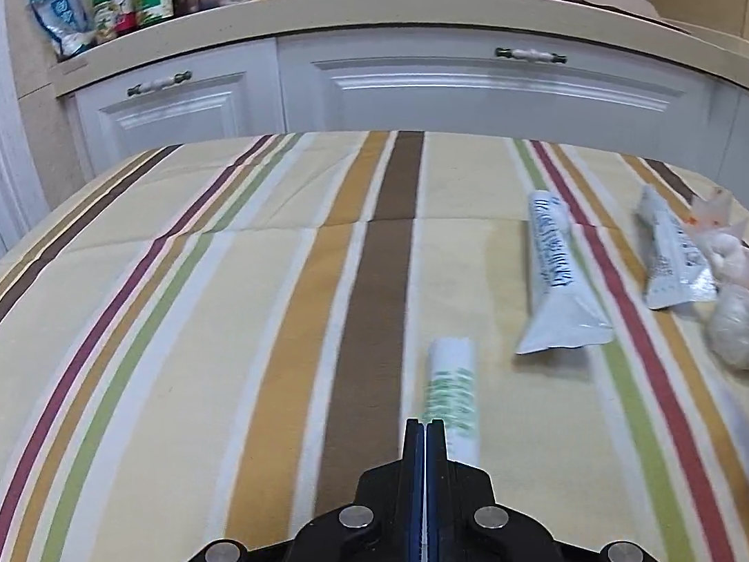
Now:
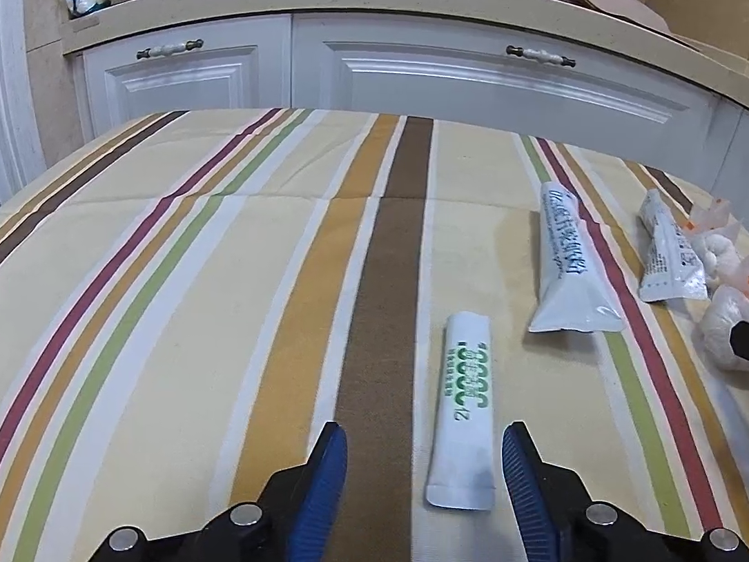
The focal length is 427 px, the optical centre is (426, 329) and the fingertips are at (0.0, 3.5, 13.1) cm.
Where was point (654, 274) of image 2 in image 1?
[658, 278]
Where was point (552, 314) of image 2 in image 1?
[540, 331]
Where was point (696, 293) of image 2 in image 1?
[704, 295]
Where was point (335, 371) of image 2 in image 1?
[322, 406]
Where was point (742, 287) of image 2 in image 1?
out of view
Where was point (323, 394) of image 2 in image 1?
[311, 431]
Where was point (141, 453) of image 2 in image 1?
[142, 492]
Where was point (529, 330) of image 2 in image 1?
[517, 351]
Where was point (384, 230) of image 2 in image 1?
[371, 256]
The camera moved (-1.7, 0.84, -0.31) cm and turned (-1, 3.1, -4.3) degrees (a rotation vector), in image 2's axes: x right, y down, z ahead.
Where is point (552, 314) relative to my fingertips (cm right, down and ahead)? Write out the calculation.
Match in image 1: (540, 331)
Lens distortion: small
Corrected for the turn = (540, 331) rotated by (1, -3.1, 4.3) degrees = (515, 331)
Disparity in x = 515 − 552 = -37 px
Pixels from centre = 515 − 426 = 89 px
Depth = (focal length × move right − pixels from centre × move ahead) / disparity = (427 × (-1.7) − 89 × (-0.31)) / (-37) = (-725.9 − (-27.59)) / (-37) = -698.31 / (-37) = 18.9 cm
Right of the camera ≈ 5.8 cm
Down from the camera ≈ -0.7 cm
Offset = (right, down, depth) − fingertips = (5.8, -0.7, 18.9) − (0.0, 3.5, 13.1) = (5.8, -4.2, 5.8) cm
Between the fingers? no
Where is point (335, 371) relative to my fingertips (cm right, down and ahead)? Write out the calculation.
Match in image 1: (322, 406)
Lens distortion: small
Corrected for the turn = (322, 406) rotated by (1, -3.1, 4.3) degrees = (292, 390)
Disparity in x = 292 − 335 = -43 px
Pixels from centre = 292 − 426 = -134 px
Depth = (focal length × move right − pixels from centre × move ahead) / disparity = (427 × (-1.7) − (-134) × (-0.31)) / (-43) = (-725.9 − 41.54) / (-43) = -767.44 / (-43) = 17.8 cm
Right of the camera = (x − centre x) × depth / focal length = (335 − 426) × 17.8 / 427 = -3.8 cm
Down from the camera = (y − centre y) × depth / focal length = (371 − 329) × 17.8 / 427 = 1.8 cm
Offset = (right, down, depth) − fingertips = (-3.8, 1.8, 17.8) − (0.0, 3.5, 13.1) = (-3.8, -1.7, 4.7) cm
Between the fingers? no
